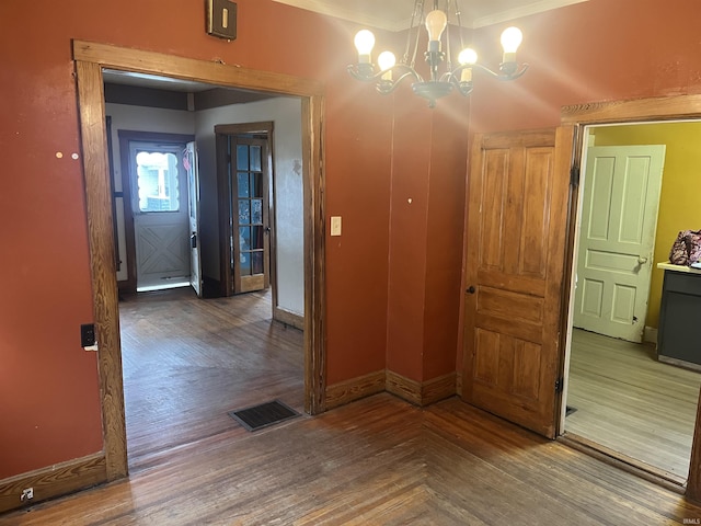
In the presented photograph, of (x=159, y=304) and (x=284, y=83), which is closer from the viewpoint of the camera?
(x=284, y=83)

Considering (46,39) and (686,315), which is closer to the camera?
(46,39)

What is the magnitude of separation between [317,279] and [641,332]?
3.67m

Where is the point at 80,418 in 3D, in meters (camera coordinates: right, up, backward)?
(-1.41, -0.81, -2.61)

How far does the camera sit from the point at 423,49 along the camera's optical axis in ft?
11.4

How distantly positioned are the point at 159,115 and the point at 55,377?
212 inches

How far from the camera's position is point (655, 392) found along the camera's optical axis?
400 cm

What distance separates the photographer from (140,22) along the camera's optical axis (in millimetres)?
2537

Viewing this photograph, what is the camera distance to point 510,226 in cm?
335

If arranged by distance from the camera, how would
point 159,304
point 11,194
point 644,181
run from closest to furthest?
point 11,194, point 644,181, point 159,304

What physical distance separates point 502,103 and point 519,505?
245cm

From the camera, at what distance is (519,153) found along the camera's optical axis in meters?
3.24

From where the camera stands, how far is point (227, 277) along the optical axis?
687cm

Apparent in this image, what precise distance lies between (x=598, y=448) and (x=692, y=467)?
535mm

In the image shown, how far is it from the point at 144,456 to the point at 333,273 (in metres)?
1.65

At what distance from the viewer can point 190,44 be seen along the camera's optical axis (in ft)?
8.86

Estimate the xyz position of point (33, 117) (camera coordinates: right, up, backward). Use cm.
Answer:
(-146, 67, -231)

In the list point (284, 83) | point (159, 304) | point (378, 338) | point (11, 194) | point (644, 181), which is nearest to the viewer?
point (11, 194)

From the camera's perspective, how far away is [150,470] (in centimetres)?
285

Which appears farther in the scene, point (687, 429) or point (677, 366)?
point (677, 366)

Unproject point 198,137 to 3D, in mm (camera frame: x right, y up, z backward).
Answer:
(-2175, 1798, -7180)

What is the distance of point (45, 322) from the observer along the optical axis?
246 cm

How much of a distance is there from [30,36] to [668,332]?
5.21 metres
